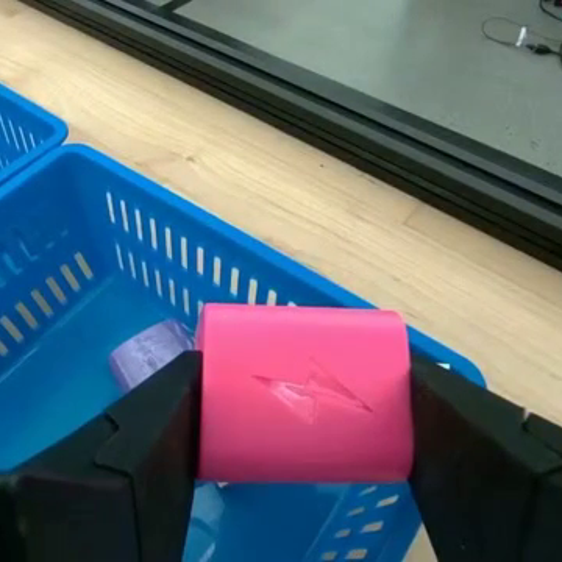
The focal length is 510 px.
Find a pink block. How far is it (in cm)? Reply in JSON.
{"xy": [303, 366], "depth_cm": 9.6}
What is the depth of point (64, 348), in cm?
18.9
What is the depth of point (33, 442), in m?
0.169
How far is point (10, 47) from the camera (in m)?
0.319
